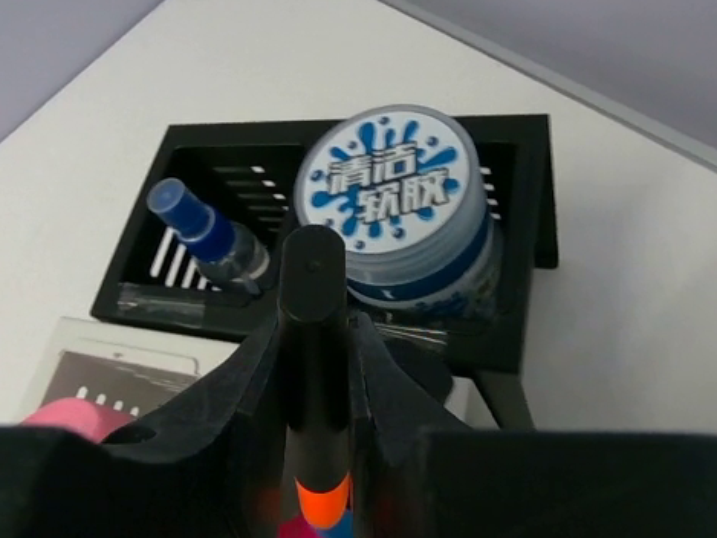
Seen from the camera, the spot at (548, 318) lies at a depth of 33.5 cm.
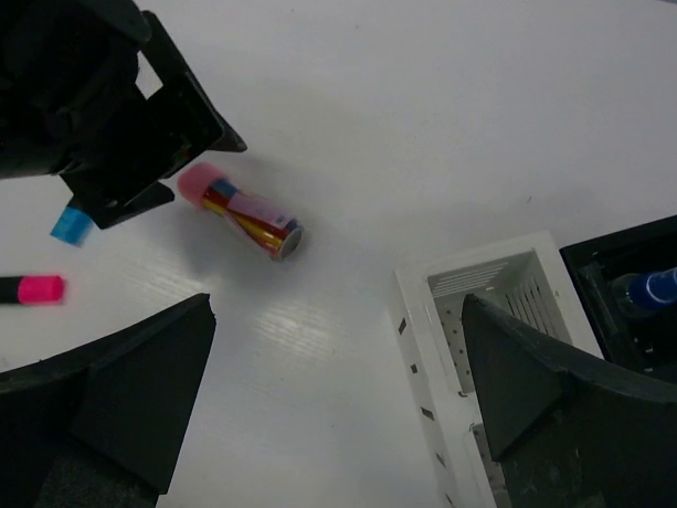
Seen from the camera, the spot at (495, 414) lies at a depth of 11.4 cm.
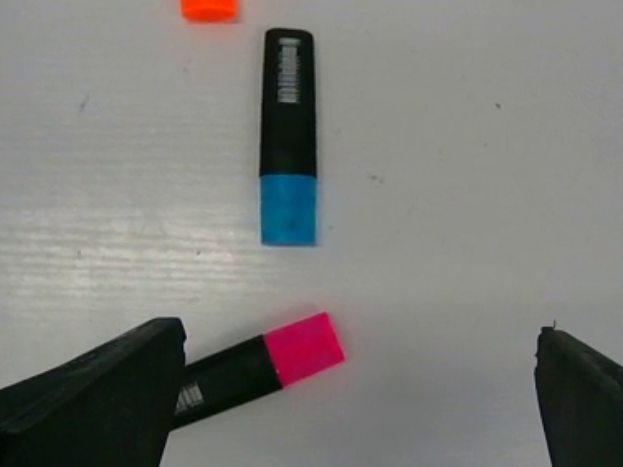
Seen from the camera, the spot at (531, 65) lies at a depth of 34.1 cm.
